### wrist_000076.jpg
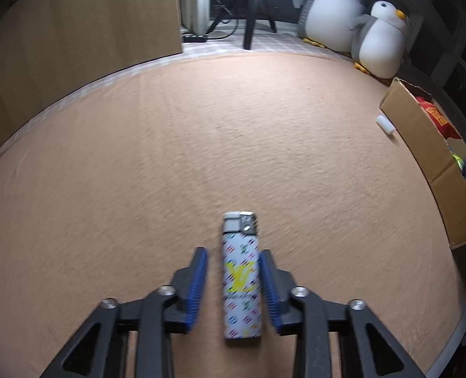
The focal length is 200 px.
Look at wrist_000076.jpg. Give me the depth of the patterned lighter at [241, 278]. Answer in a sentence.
Seen from the camera, the patterned lighter at [241, 278] lies at a depth of 108 mm.
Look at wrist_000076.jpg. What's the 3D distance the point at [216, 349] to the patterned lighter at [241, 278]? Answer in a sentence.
Measured in 3D, the distance from the point at [216, 349] to the patterned lighter at [241, 278] is 53 mm.
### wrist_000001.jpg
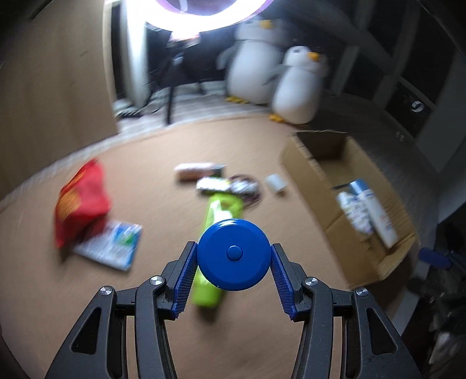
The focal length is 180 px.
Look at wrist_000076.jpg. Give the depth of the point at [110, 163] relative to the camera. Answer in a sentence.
The estimated depth of the point at [110, 163] from the camera is 158 mm.
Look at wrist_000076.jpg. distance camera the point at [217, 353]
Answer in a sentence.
The distance from the camera to the point at [217, 353] comes out to 93 mm.
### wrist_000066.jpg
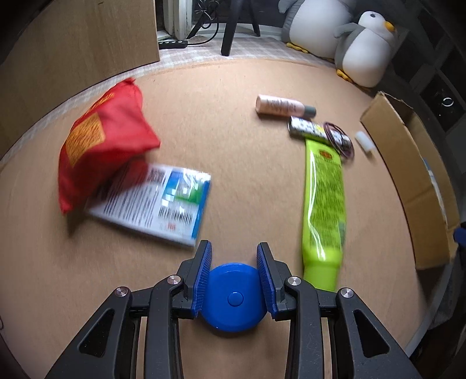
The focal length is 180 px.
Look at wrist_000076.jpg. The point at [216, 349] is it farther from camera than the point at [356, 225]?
nope
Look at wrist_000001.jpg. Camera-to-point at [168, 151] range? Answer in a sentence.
From where the picture was taken, the point at [168, 151] is about 297 mm away.
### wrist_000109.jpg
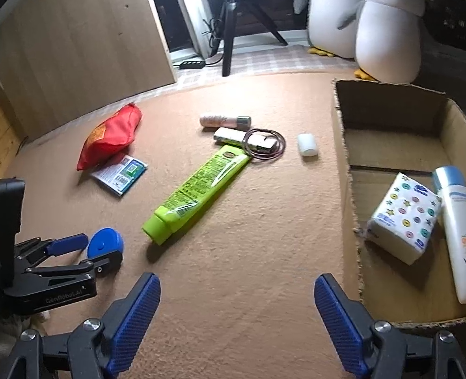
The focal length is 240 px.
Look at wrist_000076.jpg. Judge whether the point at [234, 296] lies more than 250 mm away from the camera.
nope
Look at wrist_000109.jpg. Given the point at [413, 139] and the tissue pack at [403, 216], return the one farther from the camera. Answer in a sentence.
From the camera's viewpoint, the farther of the point at [413, 139] and the tissue pack at [403, 216] is the point at [413, 139].
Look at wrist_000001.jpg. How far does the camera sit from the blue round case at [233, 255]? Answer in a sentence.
Seen from the camera, the blue round case at [233, 255] lies at a depth of 98 mm.
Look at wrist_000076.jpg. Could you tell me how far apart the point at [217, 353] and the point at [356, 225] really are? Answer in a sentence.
The segment joining the point at [217, 353] and the point at [356, 225] has a length of 144 mm.
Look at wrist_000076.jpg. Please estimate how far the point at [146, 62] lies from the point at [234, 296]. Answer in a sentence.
The vector from the point at [146, 62] to the point at [234, 296] has a length of 363 mm.
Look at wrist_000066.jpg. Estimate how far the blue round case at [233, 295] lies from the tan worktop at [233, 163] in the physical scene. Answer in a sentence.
The tan worktop at [233, 163] and the blue round case at [233, 295] are 107 mm apart.
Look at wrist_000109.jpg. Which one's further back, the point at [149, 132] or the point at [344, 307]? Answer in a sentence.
Of the point at [149, 132] and the point at [344, 307], the one farther from the camera is the point at [149, 132].
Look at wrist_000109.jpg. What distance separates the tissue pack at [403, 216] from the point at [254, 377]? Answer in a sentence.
The distance of the tissue pack at [403, 216] from the point at [254, 377] is about 179 mm.
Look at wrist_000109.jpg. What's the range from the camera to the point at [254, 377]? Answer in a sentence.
The depth of the point at [254, 377] is 150 mm.
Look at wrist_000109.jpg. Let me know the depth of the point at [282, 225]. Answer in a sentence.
The point at [282, 225] is at a depth of 227 mm.
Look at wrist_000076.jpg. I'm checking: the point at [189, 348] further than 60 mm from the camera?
yep
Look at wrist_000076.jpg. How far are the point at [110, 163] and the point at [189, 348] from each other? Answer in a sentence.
From the point at [110, 163] to the point at [189, 348] it is 166 mm.
